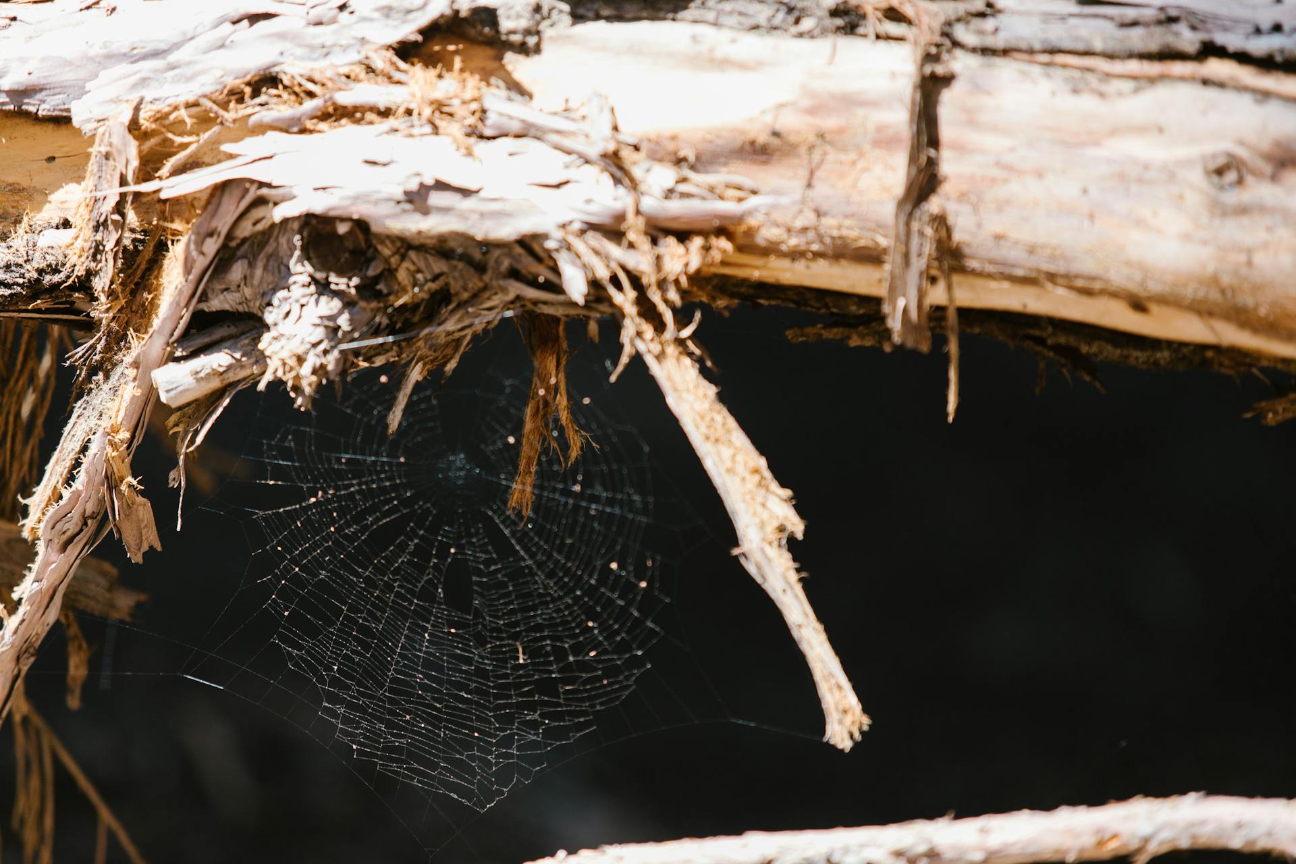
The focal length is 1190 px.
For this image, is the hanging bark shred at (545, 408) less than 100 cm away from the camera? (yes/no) Yes
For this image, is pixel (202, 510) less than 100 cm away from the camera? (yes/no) Yes
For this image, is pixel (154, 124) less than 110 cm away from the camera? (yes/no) Yes
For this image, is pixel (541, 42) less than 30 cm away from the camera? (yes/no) No
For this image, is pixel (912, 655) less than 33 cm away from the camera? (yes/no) No
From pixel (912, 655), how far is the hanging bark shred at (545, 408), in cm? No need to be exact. Approximately 32 cm
